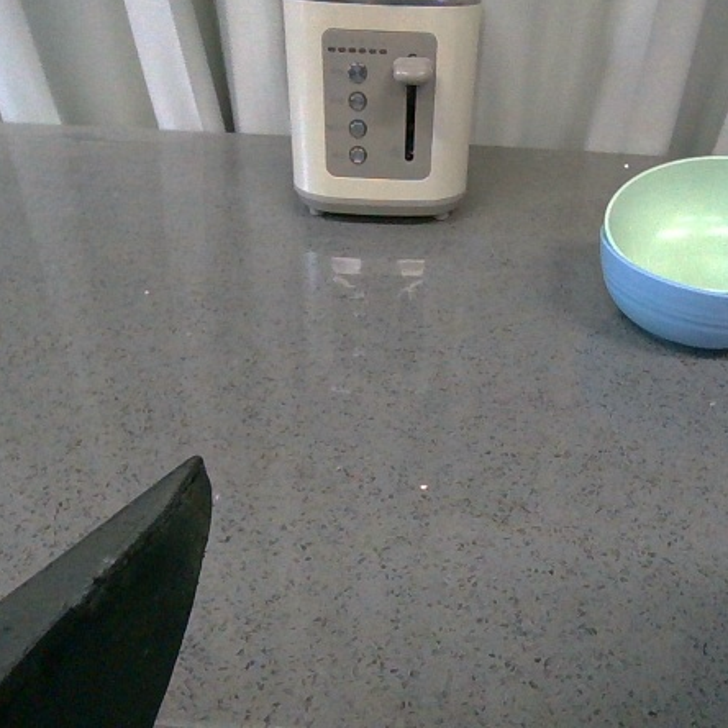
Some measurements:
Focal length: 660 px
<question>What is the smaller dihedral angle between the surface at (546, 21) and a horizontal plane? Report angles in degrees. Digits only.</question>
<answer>87</answer>
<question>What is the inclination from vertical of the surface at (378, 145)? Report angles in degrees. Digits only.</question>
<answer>2</answer>
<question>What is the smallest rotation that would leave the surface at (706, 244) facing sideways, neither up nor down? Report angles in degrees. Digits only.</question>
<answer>30</answer>
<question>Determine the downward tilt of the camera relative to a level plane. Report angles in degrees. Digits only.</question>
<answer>34</answer>
